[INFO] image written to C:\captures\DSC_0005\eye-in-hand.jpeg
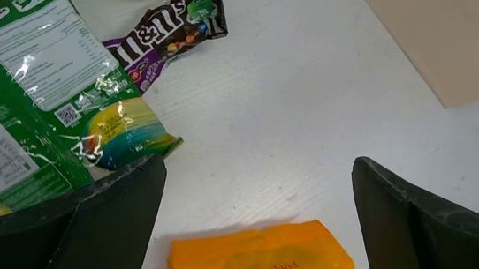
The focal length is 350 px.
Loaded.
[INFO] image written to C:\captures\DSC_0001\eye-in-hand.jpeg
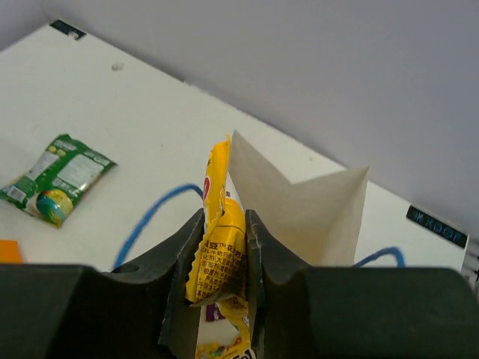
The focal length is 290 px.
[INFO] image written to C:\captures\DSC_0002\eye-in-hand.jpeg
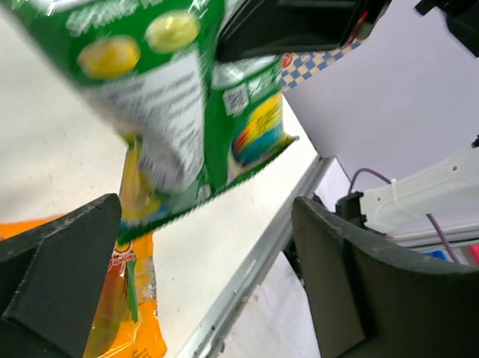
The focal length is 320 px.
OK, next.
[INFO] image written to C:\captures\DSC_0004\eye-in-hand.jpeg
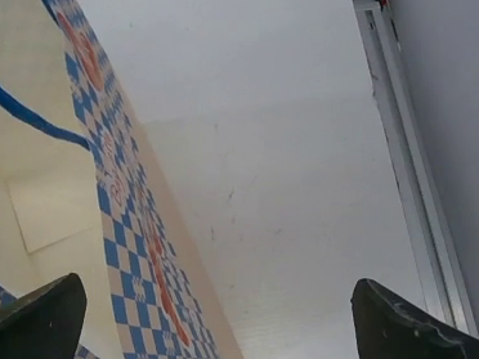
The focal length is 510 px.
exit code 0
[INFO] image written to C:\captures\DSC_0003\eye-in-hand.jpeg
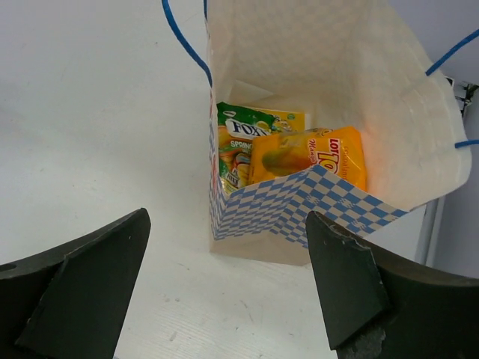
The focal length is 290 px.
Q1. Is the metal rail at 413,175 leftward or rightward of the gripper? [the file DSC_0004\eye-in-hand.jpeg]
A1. Right.

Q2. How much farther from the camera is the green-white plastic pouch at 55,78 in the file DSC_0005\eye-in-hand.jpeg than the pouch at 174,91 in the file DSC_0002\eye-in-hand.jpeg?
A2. 11.2 centimeters.

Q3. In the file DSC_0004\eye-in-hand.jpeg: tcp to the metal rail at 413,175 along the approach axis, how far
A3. 29.3 centimeters.

